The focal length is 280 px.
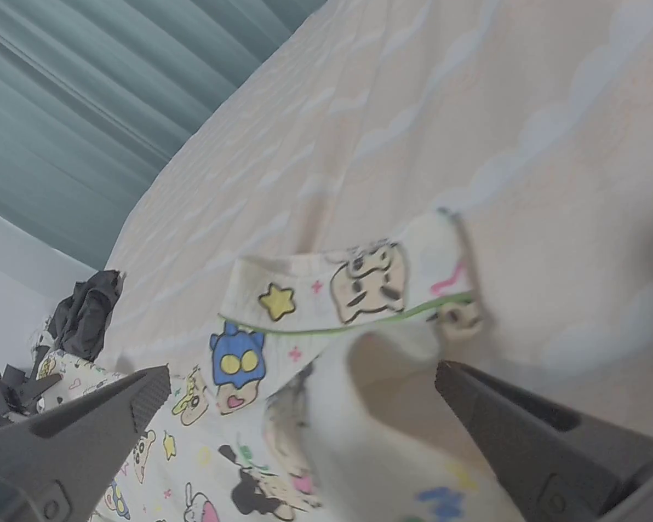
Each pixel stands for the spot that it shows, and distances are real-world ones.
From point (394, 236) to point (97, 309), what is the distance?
72.0 centimetres

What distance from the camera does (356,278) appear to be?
0.493 ft

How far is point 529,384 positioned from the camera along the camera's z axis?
0.08 m

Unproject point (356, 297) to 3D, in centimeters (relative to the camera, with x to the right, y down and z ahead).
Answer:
(1.5, 1.9, 14.5)

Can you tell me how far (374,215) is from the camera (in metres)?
0.16

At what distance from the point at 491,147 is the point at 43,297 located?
292.8cm

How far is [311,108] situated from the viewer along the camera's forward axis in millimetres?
291

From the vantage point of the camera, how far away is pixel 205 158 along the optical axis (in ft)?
2.01

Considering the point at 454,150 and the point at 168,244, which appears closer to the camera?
the point at 454,150

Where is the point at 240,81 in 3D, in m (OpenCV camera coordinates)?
(-0.400, -0.851, 1.148)

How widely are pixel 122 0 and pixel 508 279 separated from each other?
157.7 centimetres

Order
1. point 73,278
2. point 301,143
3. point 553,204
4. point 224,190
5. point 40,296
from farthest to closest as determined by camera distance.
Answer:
1. point 73,278
2. point 40,296
3. point 224,190
4. point 301,143
5. point 553,204

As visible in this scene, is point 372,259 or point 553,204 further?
point 372,259

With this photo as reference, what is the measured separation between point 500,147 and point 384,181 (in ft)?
0.23

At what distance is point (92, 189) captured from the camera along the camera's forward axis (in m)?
1.46

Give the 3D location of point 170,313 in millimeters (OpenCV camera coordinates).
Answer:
(-189, 68, 316)

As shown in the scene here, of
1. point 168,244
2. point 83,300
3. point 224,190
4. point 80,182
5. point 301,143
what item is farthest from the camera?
point 80,182

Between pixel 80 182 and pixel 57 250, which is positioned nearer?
pixel 80 182

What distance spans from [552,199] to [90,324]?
0.76m

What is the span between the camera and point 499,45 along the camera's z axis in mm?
105

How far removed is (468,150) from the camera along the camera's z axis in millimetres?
120

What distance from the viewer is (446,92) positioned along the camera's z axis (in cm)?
13.6

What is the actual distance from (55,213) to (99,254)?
52.6 cm
